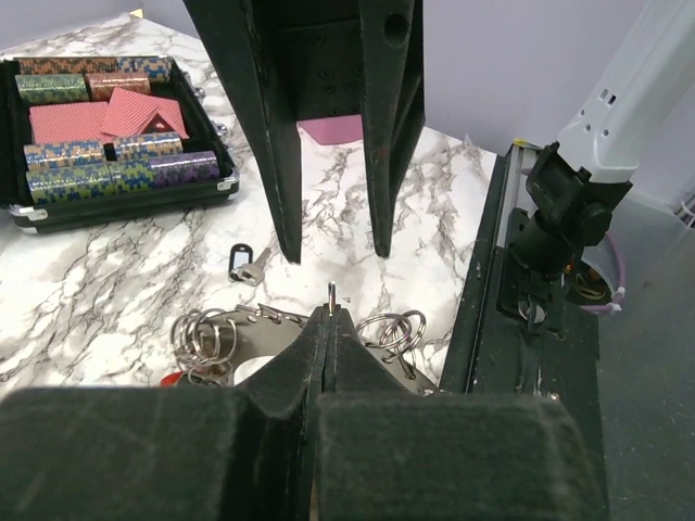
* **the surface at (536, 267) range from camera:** 19.2 in
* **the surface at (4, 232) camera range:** 15.3 in
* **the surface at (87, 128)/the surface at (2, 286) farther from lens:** the surface at (87, 128)
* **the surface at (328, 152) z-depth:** 23.3 in
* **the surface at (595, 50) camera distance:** 23.9 in
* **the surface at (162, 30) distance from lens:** 29.3 in
